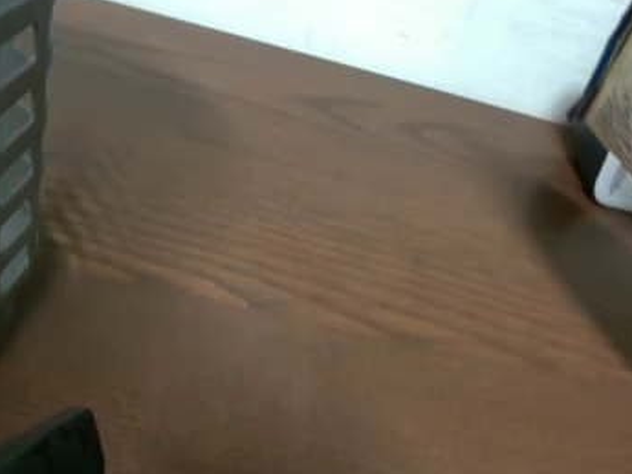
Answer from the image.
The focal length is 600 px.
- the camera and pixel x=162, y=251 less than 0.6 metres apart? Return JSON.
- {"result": true}
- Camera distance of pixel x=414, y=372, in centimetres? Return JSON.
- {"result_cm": 30.3}
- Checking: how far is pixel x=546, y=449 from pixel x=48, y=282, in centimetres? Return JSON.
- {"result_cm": 25.5}
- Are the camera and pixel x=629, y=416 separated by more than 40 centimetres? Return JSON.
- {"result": false}
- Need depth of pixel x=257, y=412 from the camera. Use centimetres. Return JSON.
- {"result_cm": 26.7}
